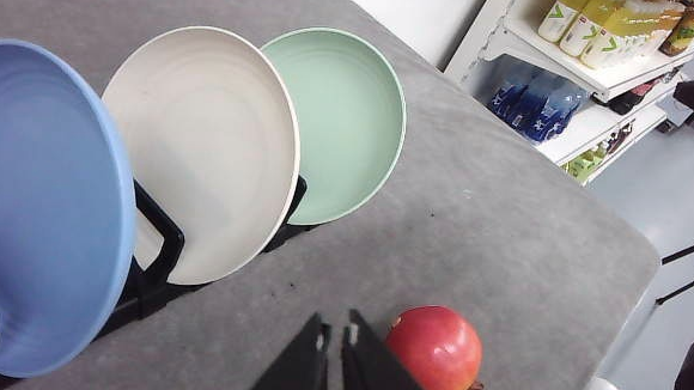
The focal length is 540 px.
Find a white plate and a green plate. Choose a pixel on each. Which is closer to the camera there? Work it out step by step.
White plate: pixel (201, 108), depth ≈ 46.1 cm
Green plate: pixel (345, 90), depth ≈ 56.0 cm
Comparison: 46.1 < 56.0
Closer: white plate
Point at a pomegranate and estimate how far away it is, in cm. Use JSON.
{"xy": [434, 342], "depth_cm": 44.8}
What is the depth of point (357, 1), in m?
1.226
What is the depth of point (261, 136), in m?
0.437
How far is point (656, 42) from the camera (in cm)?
189.0
